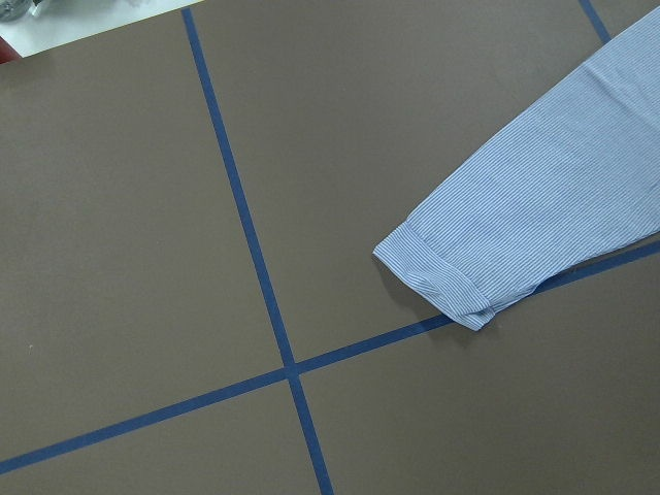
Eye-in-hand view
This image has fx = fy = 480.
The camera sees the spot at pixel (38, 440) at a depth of 41.1 cm.
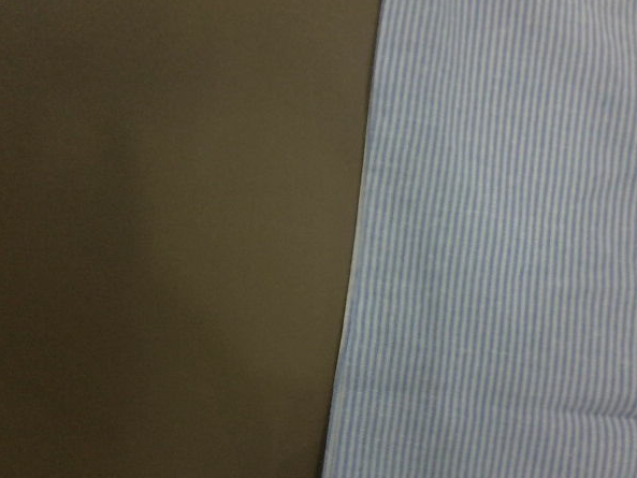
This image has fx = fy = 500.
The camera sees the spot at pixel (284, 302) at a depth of 15.7 cm.
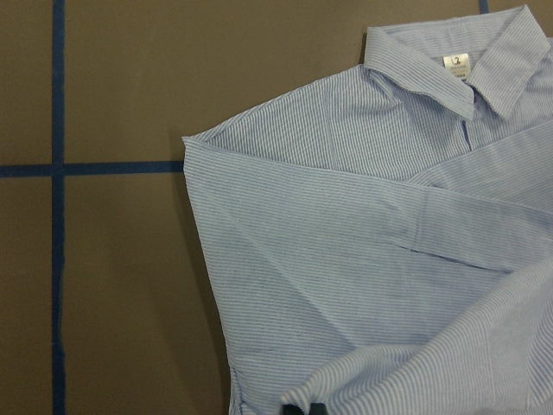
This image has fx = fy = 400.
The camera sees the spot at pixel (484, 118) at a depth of 38.0 cm.
